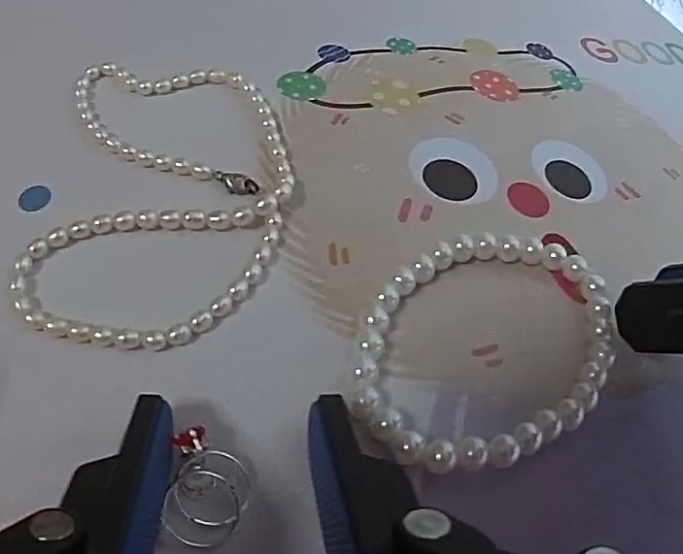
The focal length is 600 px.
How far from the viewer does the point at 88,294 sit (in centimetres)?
14.6

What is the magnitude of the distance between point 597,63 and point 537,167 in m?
0.095

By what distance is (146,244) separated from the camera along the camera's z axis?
15.7 centimetres

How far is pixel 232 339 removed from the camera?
0.144 metres

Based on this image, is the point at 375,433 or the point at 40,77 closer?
the point at 375,433

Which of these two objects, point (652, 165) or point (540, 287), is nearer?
point (540, 287)

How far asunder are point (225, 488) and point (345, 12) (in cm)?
20.2

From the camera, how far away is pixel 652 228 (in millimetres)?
189

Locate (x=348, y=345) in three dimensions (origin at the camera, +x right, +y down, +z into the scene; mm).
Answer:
(2, 17, 148)

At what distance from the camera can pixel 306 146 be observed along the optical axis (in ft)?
0.615

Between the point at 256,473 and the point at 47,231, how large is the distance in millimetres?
91

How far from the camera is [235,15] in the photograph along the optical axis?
9.12 inches

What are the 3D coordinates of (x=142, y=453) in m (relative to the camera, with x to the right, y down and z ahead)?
(-0.033, 0.030, 0.094)

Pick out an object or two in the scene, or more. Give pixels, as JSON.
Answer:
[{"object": "pearl bracelet", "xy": [487, 353]}, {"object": "long pearl necklace", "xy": [175, 222]}]

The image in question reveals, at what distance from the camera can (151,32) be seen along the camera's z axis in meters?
0.218

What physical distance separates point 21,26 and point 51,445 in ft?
0.624

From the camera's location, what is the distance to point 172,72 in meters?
0.204

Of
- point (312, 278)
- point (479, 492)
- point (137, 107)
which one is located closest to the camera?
point (479, 492)
